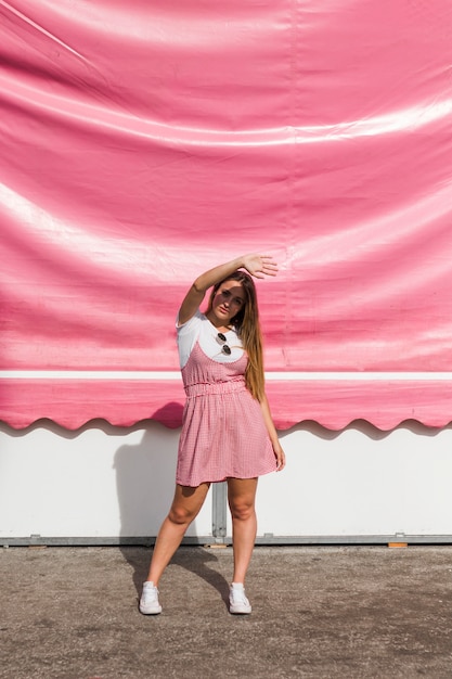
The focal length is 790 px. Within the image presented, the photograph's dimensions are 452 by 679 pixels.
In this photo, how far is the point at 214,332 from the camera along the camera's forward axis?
3432 millimetres

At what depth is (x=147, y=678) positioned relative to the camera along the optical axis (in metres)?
2.74

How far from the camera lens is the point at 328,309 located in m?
4.34

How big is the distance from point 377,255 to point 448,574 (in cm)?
171

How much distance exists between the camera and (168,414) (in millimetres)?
4266

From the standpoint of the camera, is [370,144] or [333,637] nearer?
[333,637]

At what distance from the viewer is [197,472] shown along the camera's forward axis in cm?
336

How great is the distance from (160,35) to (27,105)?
2.67 feet

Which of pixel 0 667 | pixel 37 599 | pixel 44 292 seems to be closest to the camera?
pixel 0 667

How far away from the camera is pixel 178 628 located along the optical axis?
3.21 m

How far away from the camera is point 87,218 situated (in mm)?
4297

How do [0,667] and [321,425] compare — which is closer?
[0,667]

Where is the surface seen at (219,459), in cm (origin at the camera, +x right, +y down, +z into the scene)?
(-3, 51, 339)

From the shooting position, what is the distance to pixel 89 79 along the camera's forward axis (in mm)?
4273

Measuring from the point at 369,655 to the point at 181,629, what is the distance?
0.76 meters

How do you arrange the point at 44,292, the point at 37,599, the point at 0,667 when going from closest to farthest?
1. the point at 0,667
2. the point at 37,599
3. the point at 44,292

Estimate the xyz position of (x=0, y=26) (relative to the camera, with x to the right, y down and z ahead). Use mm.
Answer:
(-1193, -1655, 4195)

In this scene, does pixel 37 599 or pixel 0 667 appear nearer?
pixel 0 667

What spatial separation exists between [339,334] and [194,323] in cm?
121

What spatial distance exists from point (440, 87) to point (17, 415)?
2921 mm

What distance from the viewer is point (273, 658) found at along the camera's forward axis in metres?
2.92

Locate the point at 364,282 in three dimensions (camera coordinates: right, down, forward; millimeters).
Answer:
(761, -312, 4348)

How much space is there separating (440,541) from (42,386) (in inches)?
93.5
